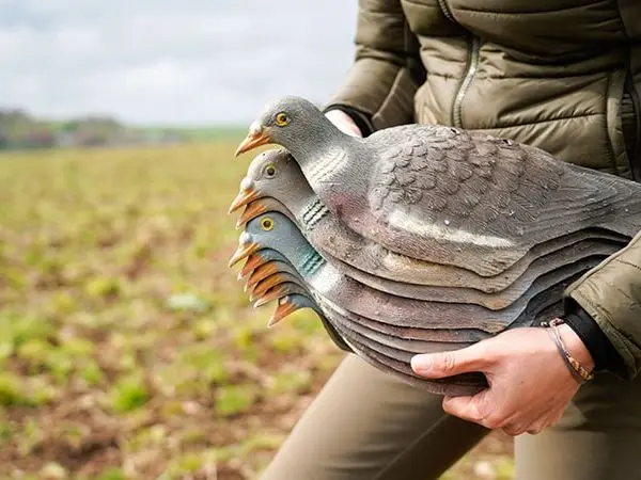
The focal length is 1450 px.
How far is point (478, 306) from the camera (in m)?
1.28
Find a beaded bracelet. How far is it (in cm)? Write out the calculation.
Pixel: (565, 353)
Opposite edges: (548, 322), (584, 382)
Apparent size = √((584 − 548)² + (382 − 322)²) = 70 px
Actual size ≈ 6.0 cm
Depth = focal length × actual size / apparent size = 1450 × 6.0 / 70 = 124.3 cm
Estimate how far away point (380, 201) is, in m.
1.29
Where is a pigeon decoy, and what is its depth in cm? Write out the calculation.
Pixel: (380, 261)
Opposite edges: (236, 197), (618, 249)
Apparent size = √((618 − 236)² + (249 − 197)²) = 386 px
Actual size ≈ 34.9 cm
Depth = focal length × actual size / apparent size = 1450 × 34.9 / 386 = 131.1 cm
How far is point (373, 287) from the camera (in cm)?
130.3
